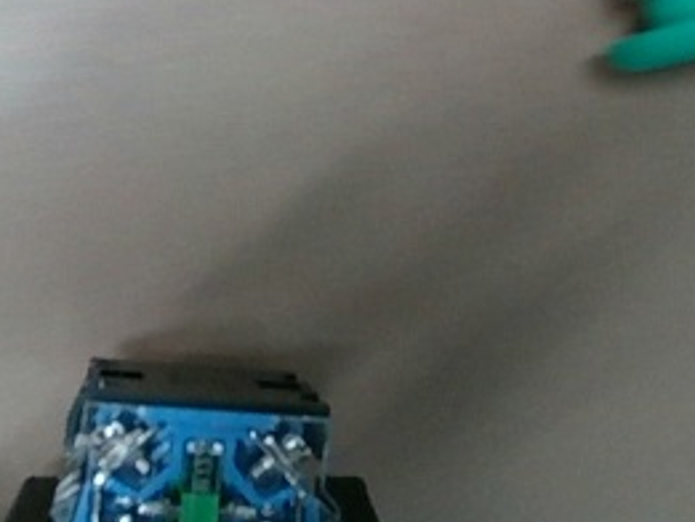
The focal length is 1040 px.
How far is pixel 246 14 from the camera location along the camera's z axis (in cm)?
16.8

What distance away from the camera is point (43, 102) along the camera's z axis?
0.532 feet

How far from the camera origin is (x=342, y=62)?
0.569 feet

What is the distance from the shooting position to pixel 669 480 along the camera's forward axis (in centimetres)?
19.7

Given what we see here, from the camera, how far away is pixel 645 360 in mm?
193

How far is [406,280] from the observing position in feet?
0.591

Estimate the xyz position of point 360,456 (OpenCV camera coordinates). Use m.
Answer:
(0.002, 0.033, 0.181)

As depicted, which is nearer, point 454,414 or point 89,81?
point 89,81

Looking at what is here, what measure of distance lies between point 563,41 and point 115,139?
8.0cm

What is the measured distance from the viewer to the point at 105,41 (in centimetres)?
16.3

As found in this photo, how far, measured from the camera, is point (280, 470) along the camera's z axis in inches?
5.46

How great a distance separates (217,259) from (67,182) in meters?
0.028

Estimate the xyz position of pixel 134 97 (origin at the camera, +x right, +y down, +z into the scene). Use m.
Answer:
(-0.035, -0.027, 0.165)

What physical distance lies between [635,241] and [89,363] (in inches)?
3.86

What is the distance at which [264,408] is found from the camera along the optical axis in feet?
0.464

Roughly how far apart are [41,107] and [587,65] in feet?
0.311

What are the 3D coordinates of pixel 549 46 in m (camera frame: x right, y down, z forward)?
(0.035, -0.038, 0.182)

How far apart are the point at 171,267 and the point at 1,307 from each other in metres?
0.028
